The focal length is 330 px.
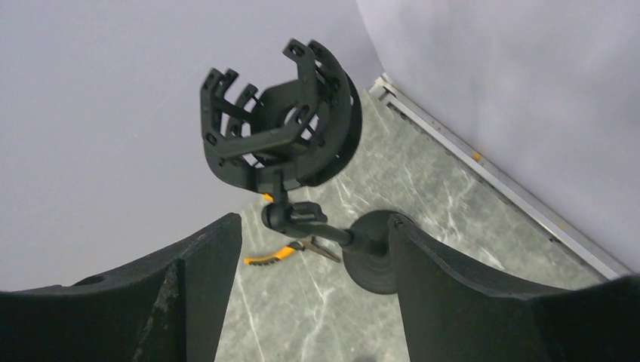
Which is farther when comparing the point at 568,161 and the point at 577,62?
the point at 568,161

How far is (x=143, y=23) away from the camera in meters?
0.275

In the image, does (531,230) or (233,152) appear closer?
(233,152)

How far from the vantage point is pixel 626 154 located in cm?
22.6

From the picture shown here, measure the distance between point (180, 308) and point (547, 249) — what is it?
40.9cm

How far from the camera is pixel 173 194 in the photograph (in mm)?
431

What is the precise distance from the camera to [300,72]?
189 mm

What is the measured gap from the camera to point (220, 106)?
206 mm

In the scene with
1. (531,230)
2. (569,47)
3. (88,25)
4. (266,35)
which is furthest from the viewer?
(531,230)

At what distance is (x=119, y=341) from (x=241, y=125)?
168mm

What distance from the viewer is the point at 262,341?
0.467m

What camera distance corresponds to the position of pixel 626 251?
330mm

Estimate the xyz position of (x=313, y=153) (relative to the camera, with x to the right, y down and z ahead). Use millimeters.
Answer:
(-7, -15, 192)

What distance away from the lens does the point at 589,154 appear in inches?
10.22

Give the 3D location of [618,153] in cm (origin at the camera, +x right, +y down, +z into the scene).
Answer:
(20.9, -1.9, 23.2)

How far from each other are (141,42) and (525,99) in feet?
1.095

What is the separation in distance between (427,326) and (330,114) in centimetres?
13.3

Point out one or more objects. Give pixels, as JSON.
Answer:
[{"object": "shock-mount stand", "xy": [280, 128]}]
